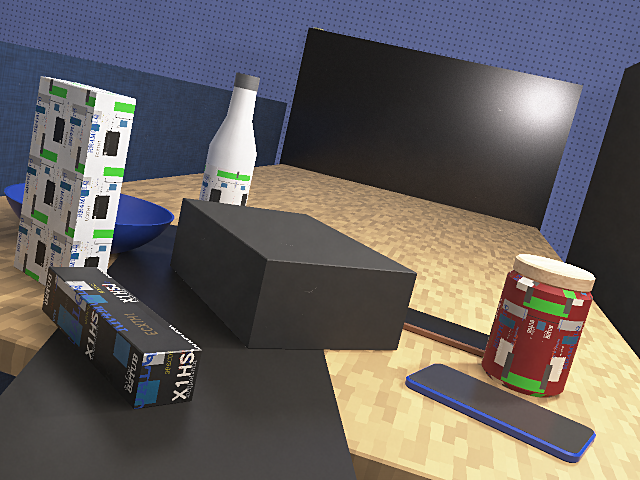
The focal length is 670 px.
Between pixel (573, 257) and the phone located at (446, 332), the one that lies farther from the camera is pixel (573, 257).
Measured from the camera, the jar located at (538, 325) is 60.8 cm away.
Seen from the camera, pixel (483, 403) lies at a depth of 55.8 cm.
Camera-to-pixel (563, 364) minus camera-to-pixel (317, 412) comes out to 13.3 cm.
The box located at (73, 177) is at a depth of 57.9 cm.
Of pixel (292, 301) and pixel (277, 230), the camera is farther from pixel (277, 230).
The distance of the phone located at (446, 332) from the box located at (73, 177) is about 41.7 cm.
